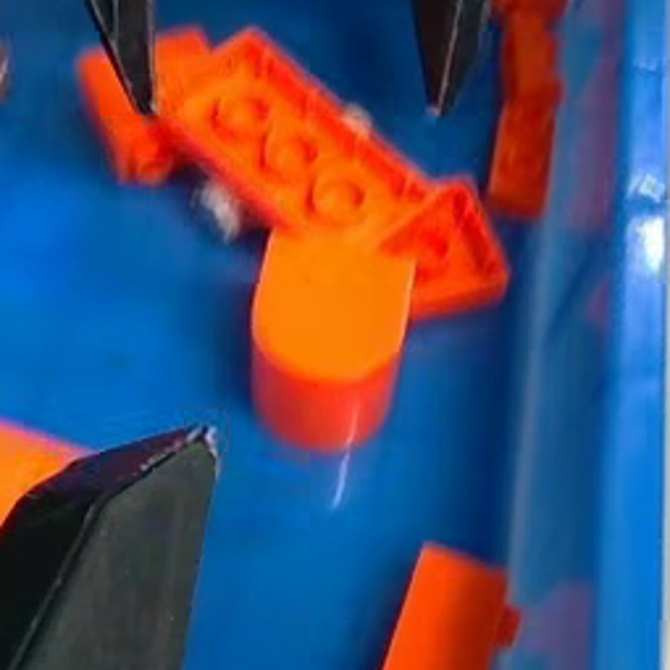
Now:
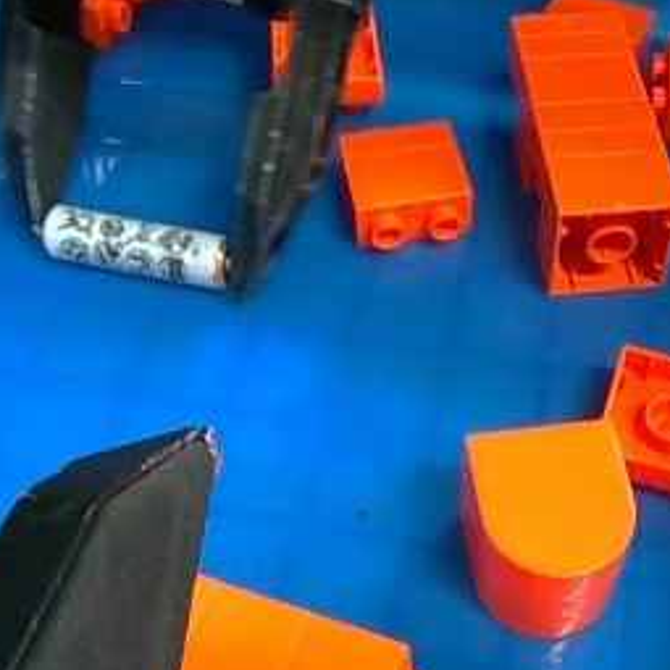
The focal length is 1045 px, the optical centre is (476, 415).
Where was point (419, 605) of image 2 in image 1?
hidden
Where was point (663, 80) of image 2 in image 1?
out of view
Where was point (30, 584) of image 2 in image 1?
on the gripper
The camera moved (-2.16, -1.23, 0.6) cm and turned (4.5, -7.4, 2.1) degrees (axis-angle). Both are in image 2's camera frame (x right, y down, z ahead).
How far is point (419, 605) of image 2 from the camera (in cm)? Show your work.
Same point in image 1: hidden, so can't triangulate
Estimated depth ≈ 21.0 cm
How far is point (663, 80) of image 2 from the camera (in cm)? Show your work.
Same point in image 1: out of view, so can't triangulate
Estimated depth ≈ 29.1 cm
